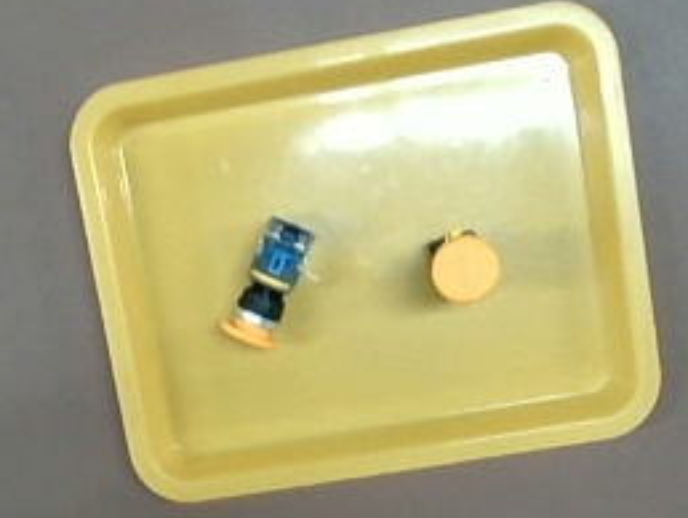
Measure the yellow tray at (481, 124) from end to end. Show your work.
Real span ≈ 33.1 cm
Edges: (102, 302), (638, 210)
Span in the image = √((638 - 102)² + (302 - 210)²) = 544 px
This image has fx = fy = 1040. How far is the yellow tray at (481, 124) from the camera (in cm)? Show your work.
Depth = focal length · real span / span in the image = 1040 · 33.1 / 544 = 63.3 cm
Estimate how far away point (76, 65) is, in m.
0.654
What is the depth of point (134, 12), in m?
0.646
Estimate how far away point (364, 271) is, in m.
0.657
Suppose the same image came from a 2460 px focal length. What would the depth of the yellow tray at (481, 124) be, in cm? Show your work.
Depth = focal length · real span / span in the image = 2460 · 33.1 / 544 = 149.7 cm
